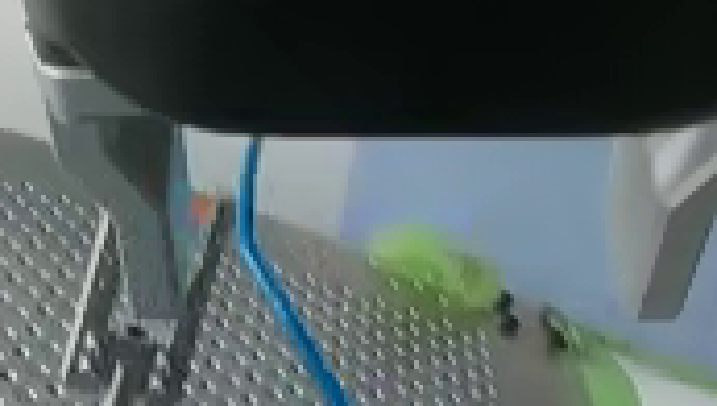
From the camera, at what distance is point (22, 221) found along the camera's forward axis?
2.072 ft

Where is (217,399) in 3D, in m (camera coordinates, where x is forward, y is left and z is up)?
(0.545, 0.062, -0.086)

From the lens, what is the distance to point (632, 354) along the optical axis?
76.6 cm

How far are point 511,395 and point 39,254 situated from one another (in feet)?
0.816

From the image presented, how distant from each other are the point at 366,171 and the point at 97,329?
59.2 cm

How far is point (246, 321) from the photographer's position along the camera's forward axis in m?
0.619

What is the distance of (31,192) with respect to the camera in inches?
26.24

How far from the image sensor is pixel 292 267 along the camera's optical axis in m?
0.693

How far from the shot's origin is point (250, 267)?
0.655 metres

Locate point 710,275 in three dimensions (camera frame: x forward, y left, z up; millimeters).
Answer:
(913, -252, -52)

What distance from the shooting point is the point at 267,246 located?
0.708 meters

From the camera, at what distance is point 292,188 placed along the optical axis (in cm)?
118.0

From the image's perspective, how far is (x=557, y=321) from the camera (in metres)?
0.740

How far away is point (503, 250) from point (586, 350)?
0.512 feet

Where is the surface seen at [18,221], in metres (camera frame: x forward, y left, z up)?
(0.630, 0.172, -0.009)
